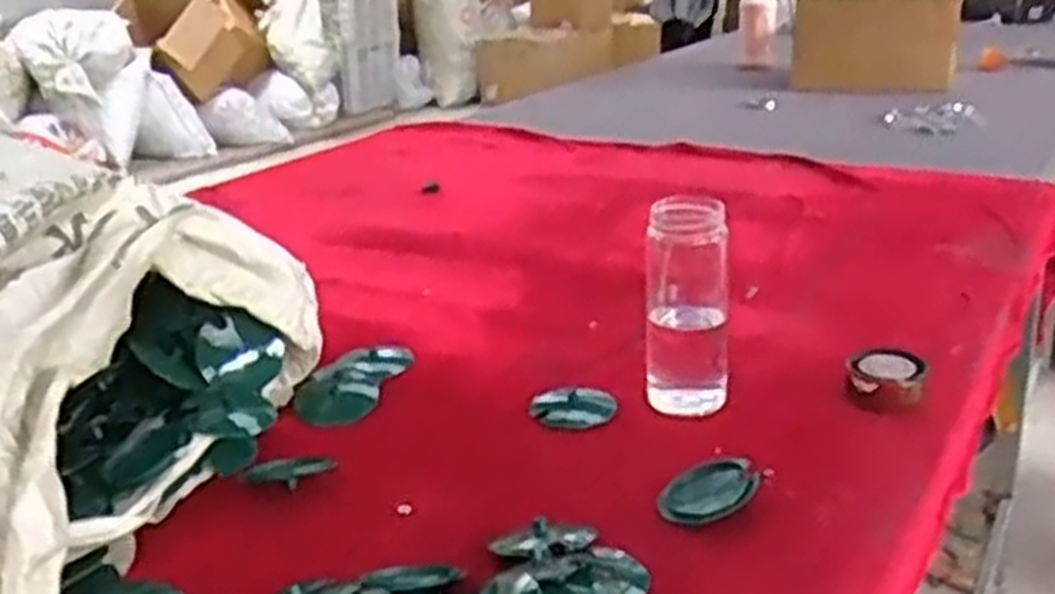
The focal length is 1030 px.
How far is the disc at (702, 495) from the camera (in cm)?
76.3
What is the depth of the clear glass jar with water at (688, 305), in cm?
90.3
